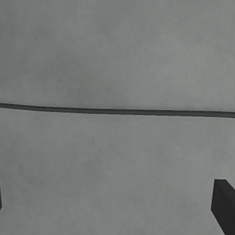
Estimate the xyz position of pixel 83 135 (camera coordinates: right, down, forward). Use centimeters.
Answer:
(-2.3, 1.2, 20.7)

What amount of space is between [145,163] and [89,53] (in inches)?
3.19

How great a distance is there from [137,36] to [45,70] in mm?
68

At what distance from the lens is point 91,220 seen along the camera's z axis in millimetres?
208

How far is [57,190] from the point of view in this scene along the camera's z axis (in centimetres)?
21.3

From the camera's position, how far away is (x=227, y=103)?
0.183m

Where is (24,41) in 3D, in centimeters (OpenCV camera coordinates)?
(-6.6, -5.4, 21.5)

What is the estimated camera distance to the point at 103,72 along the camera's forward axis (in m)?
0.202

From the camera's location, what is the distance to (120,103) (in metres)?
0.199

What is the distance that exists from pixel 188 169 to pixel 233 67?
6.7cm

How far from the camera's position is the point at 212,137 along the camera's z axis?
186 millimetres

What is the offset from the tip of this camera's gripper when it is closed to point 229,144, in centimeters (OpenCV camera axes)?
(7.0, -1.4, 6.4)

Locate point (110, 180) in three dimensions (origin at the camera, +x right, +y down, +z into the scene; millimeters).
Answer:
(-5, 42, 203)

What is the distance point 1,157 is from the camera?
8.81 inches

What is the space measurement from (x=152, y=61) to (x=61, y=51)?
6.3cm

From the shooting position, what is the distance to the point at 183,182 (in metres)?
0.191

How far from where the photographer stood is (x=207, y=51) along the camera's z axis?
0.606ft

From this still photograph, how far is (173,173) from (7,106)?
124 mm

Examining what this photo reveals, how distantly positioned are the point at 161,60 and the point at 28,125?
0.104m
